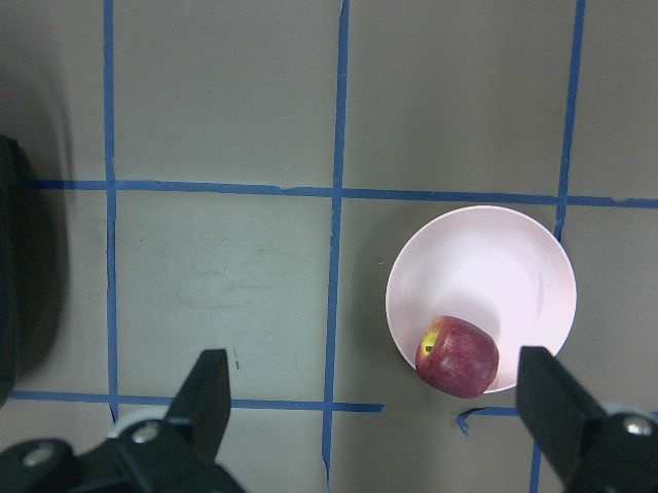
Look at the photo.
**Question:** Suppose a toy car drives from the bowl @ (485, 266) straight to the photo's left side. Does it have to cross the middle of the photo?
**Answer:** yes

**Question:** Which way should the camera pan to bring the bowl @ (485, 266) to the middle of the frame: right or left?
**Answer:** right

